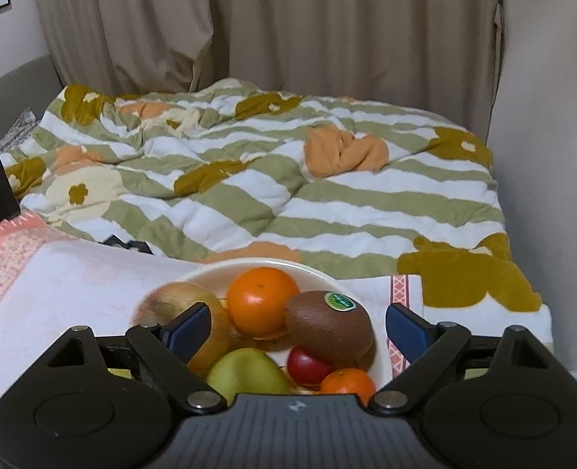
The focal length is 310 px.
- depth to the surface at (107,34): 107.4 centimetres
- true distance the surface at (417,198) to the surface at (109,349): 66.4 centimetres
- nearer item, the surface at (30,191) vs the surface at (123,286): The surface at (123,286)
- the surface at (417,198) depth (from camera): 64.5 centimetres
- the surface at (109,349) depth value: 7.9 centimetres
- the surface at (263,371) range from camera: 17.7 centimetres
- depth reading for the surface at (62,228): 66.2 centimetres
